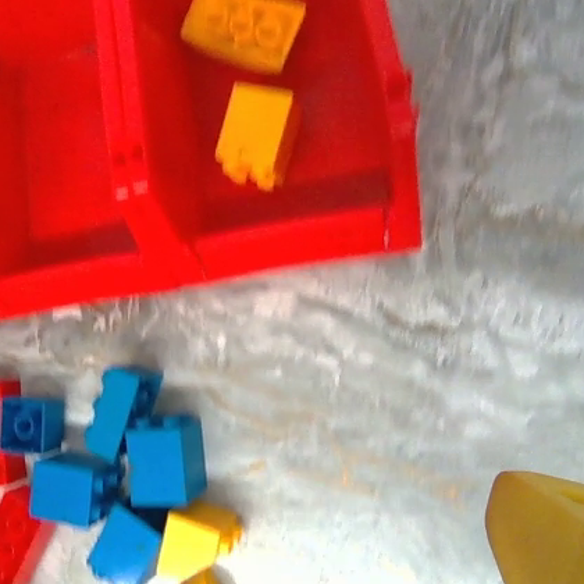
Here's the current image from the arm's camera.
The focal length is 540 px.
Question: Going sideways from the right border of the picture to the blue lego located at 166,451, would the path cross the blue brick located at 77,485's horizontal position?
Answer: no

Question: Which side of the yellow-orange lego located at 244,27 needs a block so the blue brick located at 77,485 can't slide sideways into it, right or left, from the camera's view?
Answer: left

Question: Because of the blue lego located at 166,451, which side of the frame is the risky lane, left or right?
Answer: left

